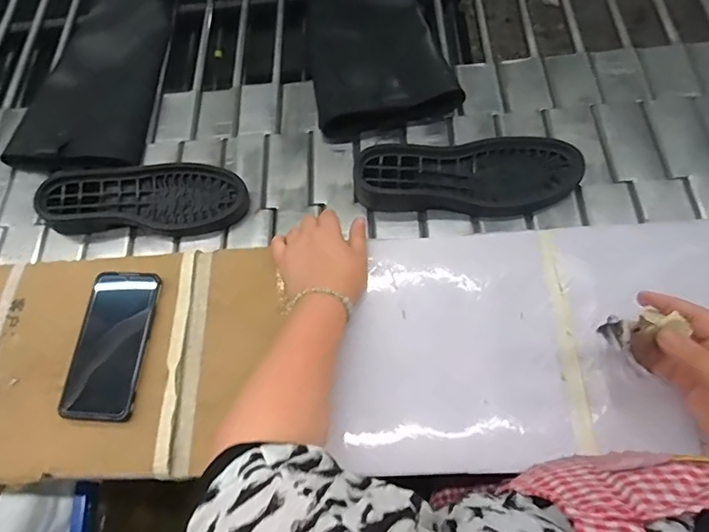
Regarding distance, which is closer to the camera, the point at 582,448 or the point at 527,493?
the point at 527,493

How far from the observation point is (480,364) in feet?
1.69

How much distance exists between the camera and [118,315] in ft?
1.80

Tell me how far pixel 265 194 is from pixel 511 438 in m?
0.41

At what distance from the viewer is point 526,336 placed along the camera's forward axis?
515 millimetres

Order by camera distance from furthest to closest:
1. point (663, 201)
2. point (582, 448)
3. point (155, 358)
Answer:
point (663, 201), point (155, 358), point (582, 448)

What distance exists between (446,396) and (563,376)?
11.4 centimetres

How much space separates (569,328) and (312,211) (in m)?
0.33

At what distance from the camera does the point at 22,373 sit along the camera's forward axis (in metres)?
0.53

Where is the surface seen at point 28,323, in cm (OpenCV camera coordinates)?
(-37.5, 6.7, 55.3)

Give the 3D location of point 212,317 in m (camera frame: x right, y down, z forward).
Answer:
(-0.156, 0.057, 0.540)

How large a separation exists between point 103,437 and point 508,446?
405 millimetres

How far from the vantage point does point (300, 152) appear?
686 mm

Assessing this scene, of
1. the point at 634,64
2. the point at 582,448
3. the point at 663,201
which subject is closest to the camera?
the point at 582,448

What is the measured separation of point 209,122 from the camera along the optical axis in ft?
2.35

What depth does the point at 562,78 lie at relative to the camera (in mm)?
708

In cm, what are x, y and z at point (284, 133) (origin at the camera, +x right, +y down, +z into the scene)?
(-10.0, -18.9, 70.6)

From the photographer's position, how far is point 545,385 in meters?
0.50

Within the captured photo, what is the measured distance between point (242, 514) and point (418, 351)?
29.2 centimetres

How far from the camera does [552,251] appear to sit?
56.6 cm

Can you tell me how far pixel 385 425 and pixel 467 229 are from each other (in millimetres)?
256

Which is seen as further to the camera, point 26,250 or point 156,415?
point 26,250

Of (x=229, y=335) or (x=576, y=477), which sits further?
(x=229, y=335)
